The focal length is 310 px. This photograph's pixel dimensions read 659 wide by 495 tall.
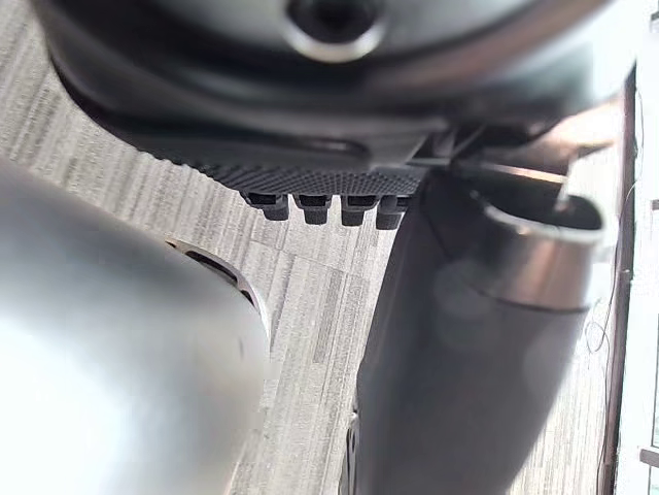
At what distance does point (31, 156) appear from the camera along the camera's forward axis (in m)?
0.449

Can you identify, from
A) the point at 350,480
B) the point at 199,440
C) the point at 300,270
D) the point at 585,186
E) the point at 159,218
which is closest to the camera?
the point at 350,480

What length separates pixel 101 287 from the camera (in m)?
0.084

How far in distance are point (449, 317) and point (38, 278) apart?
93 mm

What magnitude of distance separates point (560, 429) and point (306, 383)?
107.3 cm

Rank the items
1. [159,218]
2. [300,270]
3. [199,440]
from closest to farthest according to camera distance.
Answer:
[199,440] → [159,218] → [300,270]

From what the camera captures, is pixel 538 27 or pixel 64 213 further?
pixel 64 213

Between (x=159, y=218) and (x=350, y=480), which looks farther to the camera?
(x=159, y=218)

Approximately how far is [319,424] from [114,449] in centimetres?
68.9

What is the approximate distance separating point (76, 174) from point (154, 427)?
560 mm

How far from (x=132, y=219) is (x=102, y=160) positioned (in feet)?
0.329

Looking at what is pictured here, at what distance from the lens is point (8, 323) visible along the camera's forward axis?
0.064 meters

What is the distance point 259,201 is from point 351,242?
61.2cm

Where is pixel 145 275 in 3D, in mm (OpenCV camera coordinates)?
(-65, 4, 101)

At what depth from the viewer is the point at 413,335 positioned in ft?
0.193

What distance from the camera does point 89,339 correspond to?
77mm

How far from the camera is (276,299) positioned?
637mm

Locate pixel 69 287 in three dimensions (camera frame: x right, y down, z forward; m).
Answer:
(-0.069, 0.006, 0.077)

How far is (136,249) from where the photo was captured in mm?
105

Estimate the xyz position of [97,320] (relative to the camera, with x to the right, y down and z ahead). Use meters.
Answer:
(-0.064, 0.015, 0.080)

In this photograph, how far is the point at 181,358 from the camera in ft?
0.339

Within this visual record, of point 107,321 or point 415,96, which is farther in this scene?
point 107,321

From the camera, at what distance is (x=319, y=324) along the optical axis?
27.08 inches
